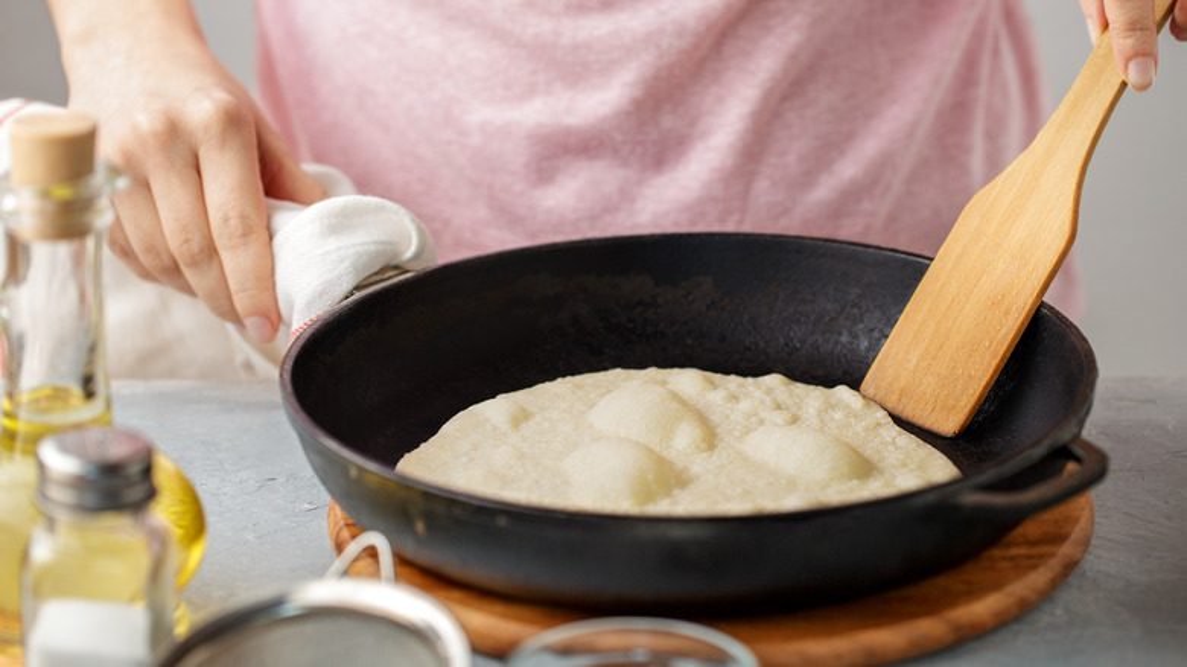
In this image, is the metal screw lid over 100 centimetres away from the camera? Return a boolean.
false
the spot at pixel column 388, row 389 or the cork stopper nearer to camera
The cork stopper is the nearer one.
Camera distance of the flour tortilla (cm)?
Depth: 69.4 centimetres.
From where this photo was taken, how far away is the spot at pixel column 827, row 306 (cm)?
About 80.5 centimetres from the camera.
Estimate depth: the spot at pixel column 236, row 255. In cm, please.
About 78.2 centimetres from the camera.
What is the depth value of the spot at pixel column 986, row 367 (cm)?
It's about 72.3 centimetres away.
